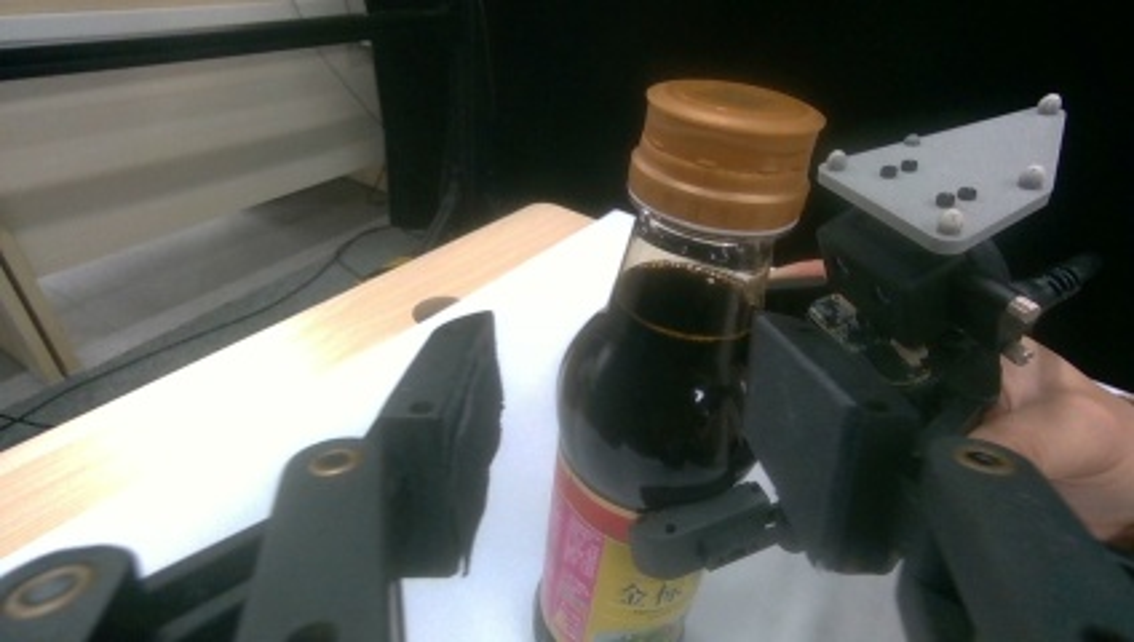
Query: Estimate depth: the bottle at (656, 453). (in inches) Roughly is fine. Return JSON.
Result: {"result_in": 6}
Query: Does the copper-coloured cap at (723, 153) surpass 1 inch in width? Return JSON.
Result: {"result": true}
